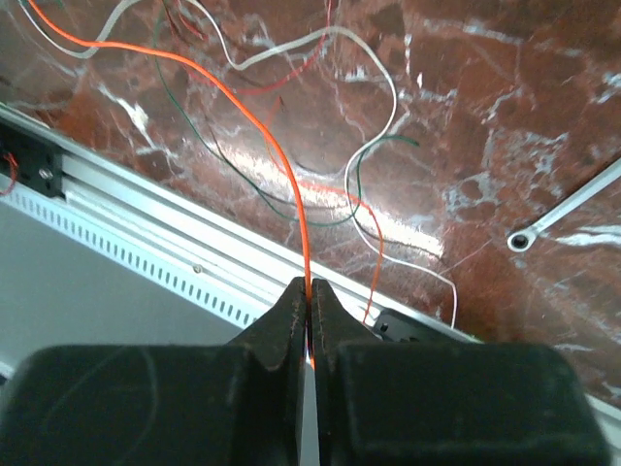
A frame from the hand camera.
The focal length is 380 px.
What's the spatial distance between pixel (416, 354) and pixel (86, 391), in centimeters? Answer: 2.8 cm
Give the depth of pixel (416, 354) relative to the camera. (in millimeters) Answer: 33 mm
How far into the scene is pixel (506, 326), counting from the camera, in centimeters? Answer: 35.6 cm
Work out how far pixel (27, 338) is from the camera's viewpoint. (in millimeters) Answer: 607 mm
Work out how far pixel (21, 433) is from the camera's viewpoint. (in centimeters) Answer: 2.9 cm
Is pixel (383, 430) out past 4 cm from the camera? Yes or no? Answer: No
